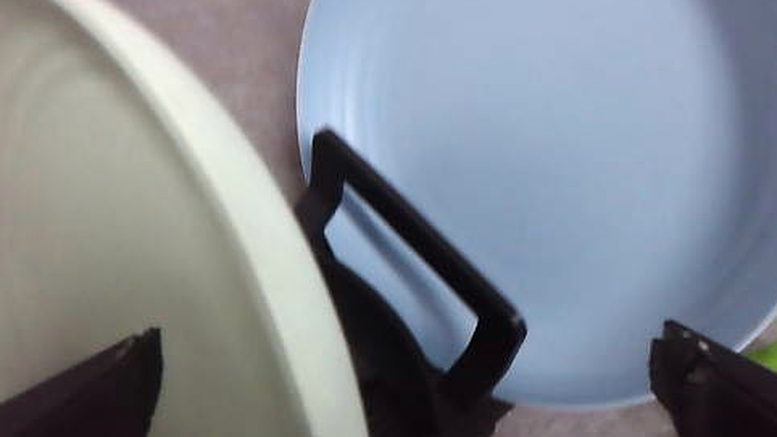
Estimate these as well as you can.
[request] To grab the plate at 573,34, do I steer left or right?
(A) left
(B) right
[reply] B
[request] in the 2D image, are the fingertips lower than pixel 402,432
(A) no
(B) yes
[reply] A
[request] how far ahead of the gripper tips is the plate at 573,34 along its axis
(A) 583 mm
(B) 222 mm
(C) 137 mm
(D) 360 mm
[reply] C
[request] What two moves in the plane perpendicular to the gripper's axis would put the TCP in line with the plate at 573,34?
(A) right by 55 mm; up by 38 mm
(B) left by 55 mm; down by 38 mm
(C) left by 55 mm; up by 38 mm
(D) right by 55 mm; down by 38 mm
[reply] A
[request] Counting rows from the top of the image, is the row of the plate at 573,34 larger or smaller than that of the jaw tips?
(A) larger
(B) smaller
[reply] B
